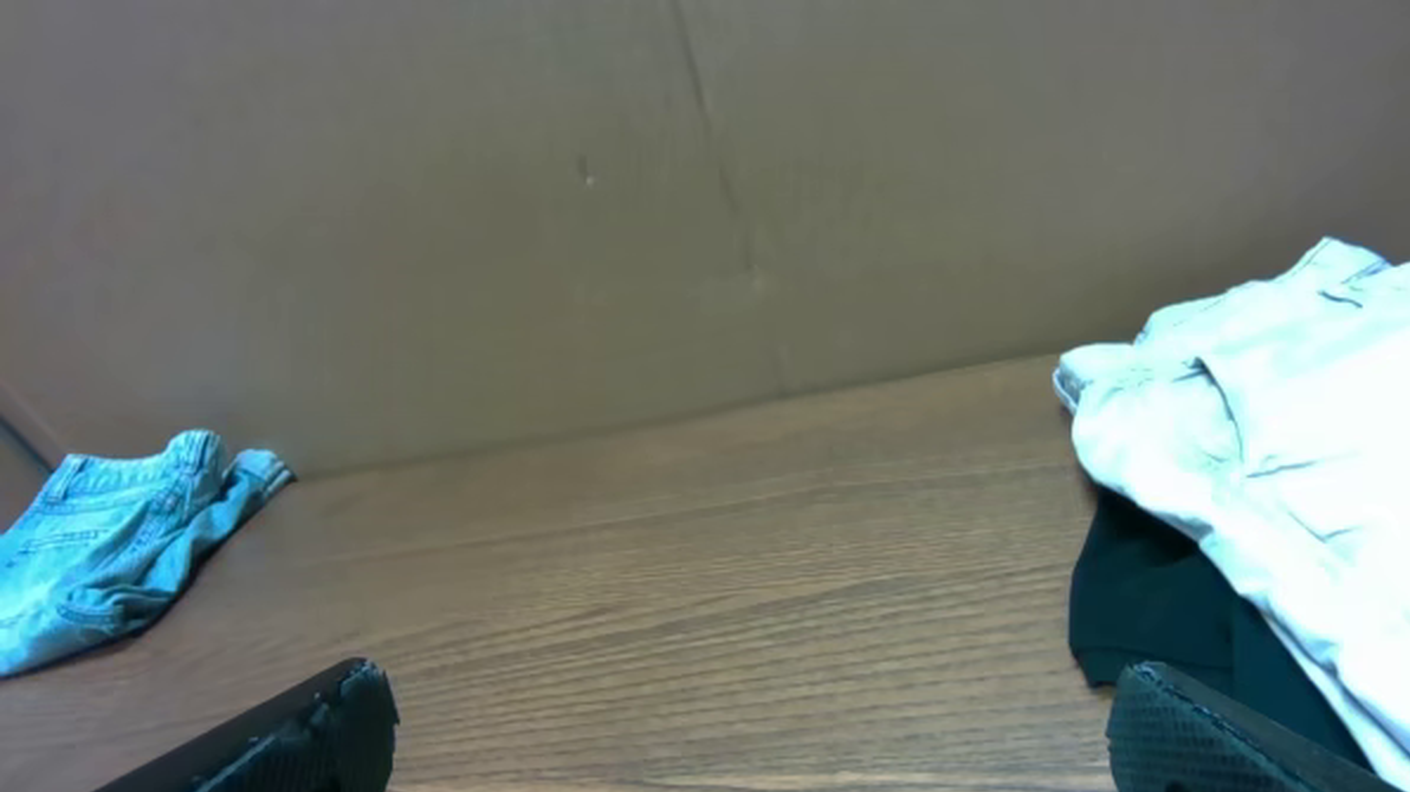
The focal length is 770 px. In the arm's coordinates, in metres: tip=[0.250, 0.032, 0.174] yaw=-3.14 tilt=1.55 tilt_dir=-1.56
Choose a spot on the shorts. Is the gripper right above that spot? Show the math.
Shorts: pixel (1349, 474)
Going straight down, the gripper lands: below the picture
Offset right in the picture: about 0.209 m
Offset up in the picture: about 0.197 m
Picture right, in the arm's axes = (cos(yaw), sin(yaw)) = (cos(-3.14), sin(-3.14)) = (-1.000, -0.002)
Picture up, in the arm's axes = (-sin(yaw), cos(yaw)) = (0.002, -1.000)
Move = offset right * picture right + offset up * picture up = 0.209 * (-1.000, -0.002) + 0.197 * (0.002, -1.000) = (-0.209, -0.197) m
New position = tip + move = (0.250, 0.032) + (-0.209, -0.197) = (0.041, -0.165) m
Distance to move = sqrt((-0.209)^2 + (-0.197)^2) = 0.287 m
Lined up (within 0.02 m)? 0.287 >= 0.02, so no
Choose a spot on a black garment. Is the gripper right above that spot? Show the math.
Black garment: pixel (1162, 601)
Going straight down, the gripper lands: below the picture
Offset right in the picture: about 0.130 m
Offset up in the picture: about 0.186 m
Picture right, in the arm's axes = (cos(yaw), sin(yaw)) = (cos(-3.14), sin(-3.14)) = (-1.000, -0.002)
Picture up, in the arm's axes = (-sin(yaw), cos(yaw)) = (0.002, -1.000)
Move = offset right * picture right + offset up * picture up = 0.130 * (-1.000, -0.002) + 0.186 * (0.002, -1.000) = (-0.130, -0.186) m
New position = tip + move = (0.250, 0.032) + (-0.130, -0.186) = (0.120, -0.154) m
Distance to move = sqrt((-0.130)^2 + (-0.186)^2) = 0.227 m
Lined up (within 0.02 m)? 0.227 >= 0.02, so no
